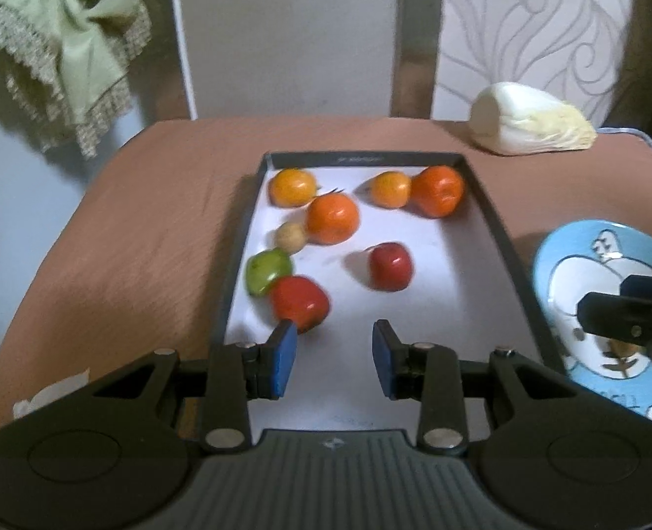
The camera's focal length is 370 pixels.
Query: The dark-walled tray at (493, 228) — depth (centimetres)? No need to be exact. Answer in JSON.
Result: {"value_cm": 24}
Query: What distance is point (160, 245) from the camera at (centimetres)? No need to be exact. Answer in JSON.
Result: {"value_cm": 28}
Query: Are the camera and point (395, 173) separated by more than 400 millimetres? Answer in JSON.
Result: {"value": false}
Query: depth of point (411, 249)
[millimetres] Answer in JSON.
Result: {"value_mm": 268}
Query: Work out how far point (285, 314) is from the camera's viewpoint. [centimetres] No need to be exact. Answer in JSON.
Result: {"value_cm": 20}
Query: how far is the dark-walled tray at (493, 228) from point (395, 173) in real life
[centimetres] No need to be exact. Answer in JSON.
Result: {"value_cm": 9}
